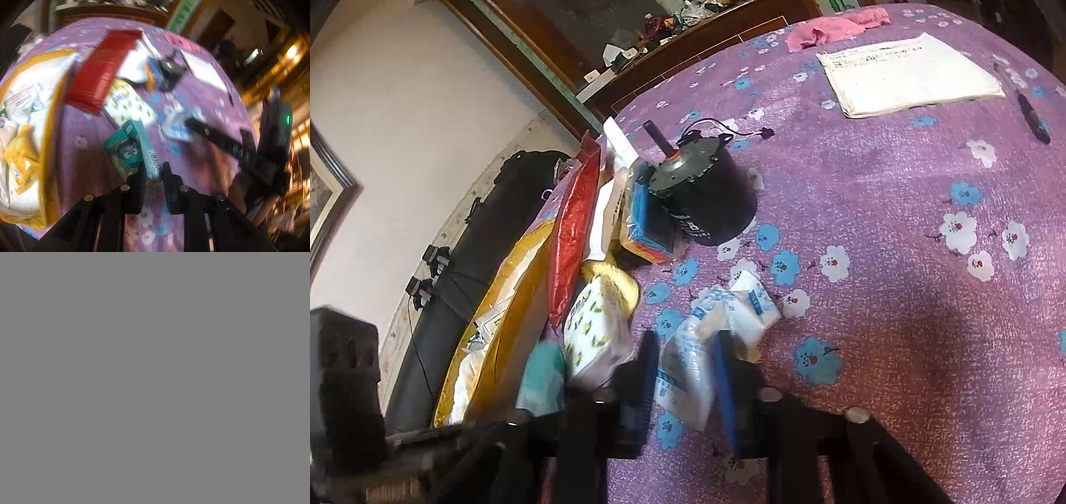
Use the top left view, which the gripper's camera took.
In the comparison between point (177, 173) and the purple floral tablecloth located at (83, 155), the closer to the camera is the purple floral tablecloth located at (83, 155).
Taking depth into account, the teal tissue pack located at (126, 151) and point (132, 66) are 5.3 inches apart.
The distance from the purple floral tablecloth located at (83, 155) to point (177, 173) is 5.2 inches.
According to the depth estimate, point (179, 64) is 8.4 inches from the camera.
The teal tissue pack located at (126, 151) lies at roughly 4.9 inches from the camera.
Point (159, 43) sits 14.4 inches from the camera.
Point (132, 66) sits 6.7 inches from the camera.
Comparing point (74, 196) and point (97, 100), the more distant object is point (97, 100).
